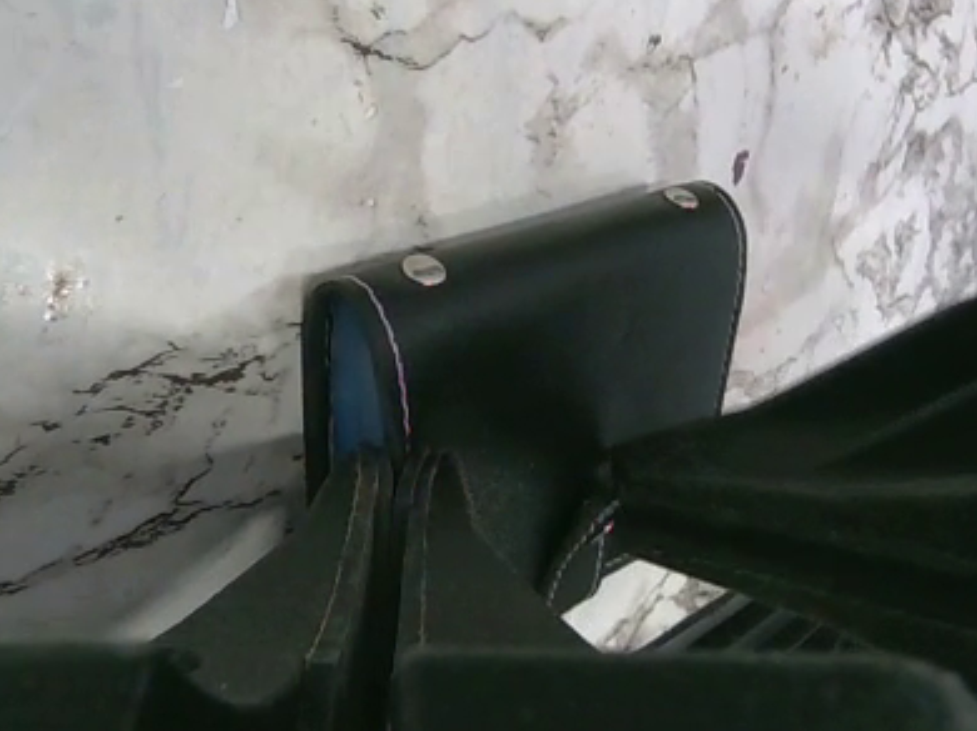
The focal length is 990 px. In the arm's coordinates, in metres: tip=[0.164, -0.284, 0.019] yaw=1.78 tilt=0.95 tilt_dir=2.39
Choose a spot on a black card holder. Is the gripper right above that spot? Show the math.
Black card holder: pixel (524, 346)
Going straight down, the gripper lands at: (330, 439)
Offset right in the picture: about 0.024 m
Offset up in the picture: about 0.014 m
Picture right, in the arm's axes = (cos(yaw), sin(yaw)) = (cos(1.78), sin(1.78)) = (-0.208, 0.978)
Picture up, in the arm's axes = (-sin(yaw), cos(yaw)) = (-0.978, -0.208)
Move = offset right * picture right + offset up * picture up = 0.024 * (-0.208, 0.978) + 0.014 * (-0.978, -0.208) = (-0.019, 0.021) m
New position = tip + move = (0.164, -0.284) + (-0.019, 0.021) = (0.145, -0.263) m
Distance to move = sqrt((-0.019)^2 + 0.021^2) = 0.028 m
Lined up (within 0.02 m)? 0.028 >= 0.02, so no
